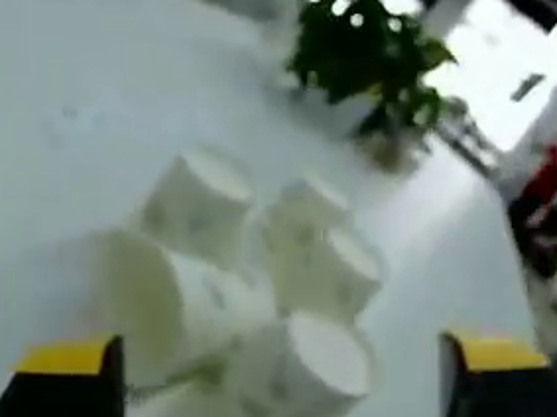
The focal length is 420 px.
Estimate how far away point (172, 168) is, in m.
0.233
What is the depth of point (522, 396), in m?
0.066
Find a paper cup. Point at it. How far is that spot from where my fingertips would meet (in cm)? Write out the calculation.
Where the fingertips would meet: at (265, 323), depth ≈ 12.4 cm
Paper cup: at (199, 203), depth ≈ 22.9 cm
Ahead = object depth − fingertip depth = 22.9 − 12.4 = 10.5 cm
Right of the fingertips ≈ -3.8 cm
Down from the fingertips ≈ -2.8 cm
Straight-line distance = √(ahead² + right² + down²) = √(10.5² + (-3.8)² + (-2.8)²) = 11.5 cm
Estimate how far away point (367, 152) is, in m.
0.858
